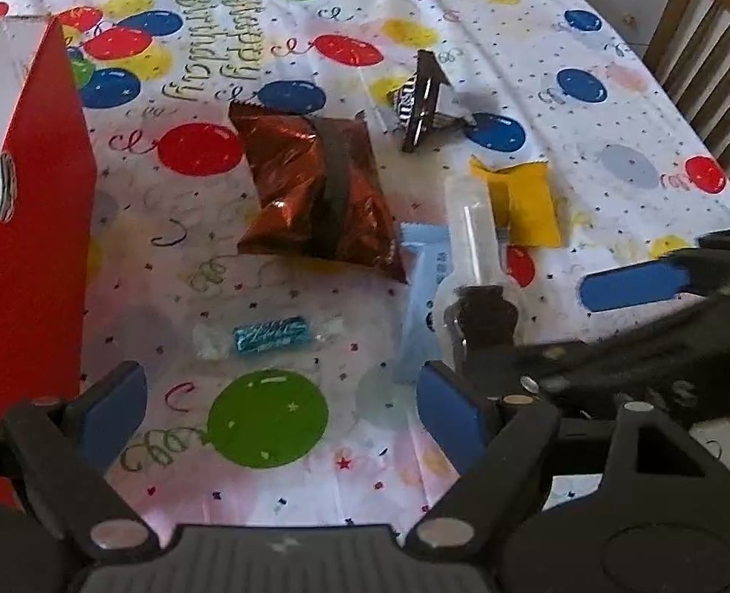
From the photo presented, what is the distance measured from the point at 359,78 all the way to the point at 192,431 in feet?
0.864

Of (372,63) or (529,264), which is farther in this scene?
(372,63)

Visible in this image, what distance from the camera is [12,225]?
0.518 feet

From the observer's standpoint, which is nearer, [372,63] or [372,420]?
[372,420]

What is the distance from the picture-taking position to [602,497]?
6.9 cm

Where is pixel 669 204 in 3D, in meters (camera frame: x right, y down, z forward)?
(0.229, -0.061, 0.365)

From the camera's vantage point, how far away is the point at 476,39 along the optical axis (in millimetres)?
429

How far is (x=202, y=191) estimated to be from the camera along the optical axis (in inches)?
11.63

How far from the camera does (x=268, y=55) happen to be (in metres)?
0.369

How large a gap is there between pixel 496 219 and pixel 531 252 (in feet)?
0.105

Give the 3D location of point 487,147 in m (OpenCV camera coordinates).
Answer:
(0.084, -0.097, 0.355)

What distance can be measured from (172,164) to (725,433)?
1.207 feet

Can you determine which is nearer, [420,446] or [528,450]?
[528,450]

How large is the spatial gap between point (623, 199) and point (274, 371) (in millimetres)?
266

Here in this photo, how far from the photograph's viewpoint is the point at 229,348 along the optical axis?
252 millimetres

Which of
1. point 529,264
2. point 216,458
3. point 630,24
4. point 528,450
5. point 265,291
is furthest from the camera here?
point 630,24

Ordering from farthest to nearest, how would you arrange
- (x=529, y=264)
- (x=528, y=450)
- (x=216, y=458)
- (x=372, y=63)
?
(x=372, y=63) → (x=529, y=264) → (x=216, y=458) → (x=528, y=450)

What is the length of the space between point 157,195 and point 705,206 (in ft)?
1.297

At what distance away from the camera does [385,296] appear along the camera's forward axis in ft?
0.924

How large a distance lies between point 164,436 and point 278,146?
151mm

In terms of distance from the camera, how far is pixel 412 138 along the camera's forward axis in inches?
12.92

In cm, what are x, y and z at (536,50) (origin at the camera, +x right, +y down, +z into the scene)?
(15.8, -21.0, 43.9)

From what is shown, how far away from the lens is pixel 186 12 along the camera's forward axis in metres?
0.386
